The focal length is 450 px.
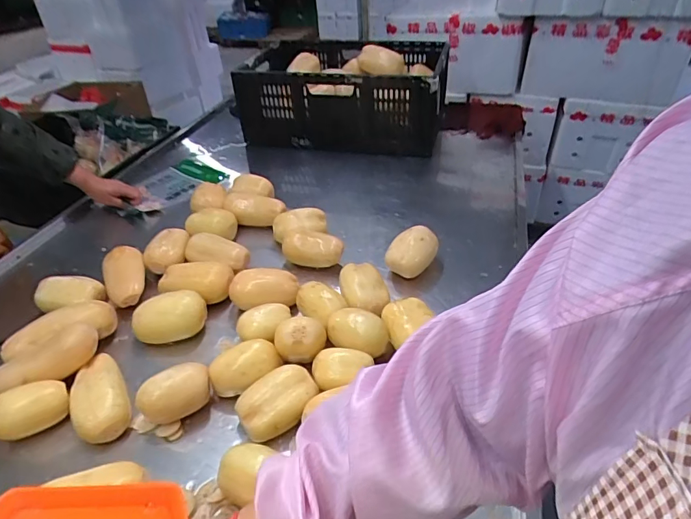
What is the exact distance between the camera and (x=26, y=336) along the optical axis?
28.30 inches

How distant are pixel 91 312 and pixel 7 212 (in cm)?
82.3

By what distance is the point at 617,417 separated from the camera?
24.2 cm

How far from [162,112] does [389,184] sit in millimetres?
1949

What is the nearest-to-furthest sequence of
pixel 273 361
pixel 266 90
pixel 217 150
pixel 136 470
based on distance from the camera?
pixel 136 470 < pixel 273 361 < pixel 266 90 < pixel 217 150

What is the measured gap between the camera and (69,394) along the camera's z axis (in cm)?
65.0

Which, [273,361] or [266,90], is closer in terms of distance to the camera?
[273,361]

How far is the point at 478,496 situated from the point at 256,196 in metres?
0.769

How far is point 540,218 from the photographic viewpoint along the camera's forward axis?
1.745m

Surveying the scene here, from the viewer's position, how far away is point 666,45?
132.3cm

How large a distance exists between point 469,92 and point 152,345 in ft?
4.429

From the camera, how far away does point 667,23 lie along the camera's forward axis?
1.320 metres

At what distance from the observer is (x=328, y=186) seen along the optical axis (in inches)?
44.13

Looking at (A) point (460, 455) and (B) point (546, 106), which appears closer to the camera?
(A) point (460, 455)

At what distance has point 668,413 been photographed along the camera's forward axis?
220 mm

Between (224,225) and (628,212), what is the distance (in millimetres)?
814

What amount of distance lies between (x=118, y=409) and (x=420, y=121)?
3.114 ft

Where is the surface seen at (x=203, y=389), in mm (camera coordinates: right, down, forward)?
(-202, 185, 636)

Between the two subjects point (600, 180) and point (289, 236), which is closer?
point (289, 236)

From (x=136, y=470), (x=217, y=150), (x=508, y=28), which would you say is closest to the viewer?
(x=136, y=470)

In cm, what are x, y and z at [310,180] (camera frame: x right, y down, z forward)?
(-9.0, -20.0, 113.2)

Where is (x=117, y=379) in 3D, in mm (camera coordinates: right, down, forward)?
(-334, 176, 655)

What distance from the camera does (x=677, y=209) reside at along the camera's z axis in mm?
216
